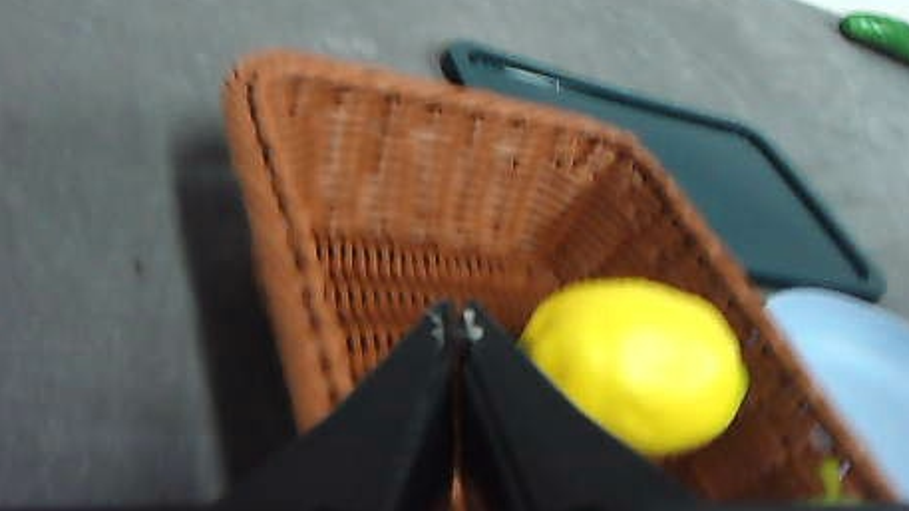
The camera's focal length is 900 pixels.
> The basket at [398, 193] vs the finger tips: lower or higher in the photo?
The basket at [398, 193] is higher in the photo.
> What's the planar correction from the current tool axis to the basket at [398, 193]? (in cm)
It's 2.2 cm left and 6.6 cm down.
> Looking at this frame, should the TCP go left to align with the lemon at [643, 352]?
No.
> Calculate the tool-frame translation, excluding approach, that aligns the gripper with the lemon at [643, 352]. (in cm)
The gripper should go 5.7 cm right and 8.4 cm down.
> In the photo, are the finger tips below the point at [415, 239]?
Yes.
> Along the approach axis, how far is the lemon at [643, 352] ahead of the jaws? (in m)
It's 0.124 m.
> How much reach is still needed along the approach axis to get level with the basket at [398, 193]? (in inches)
Around 8.1 in to go.
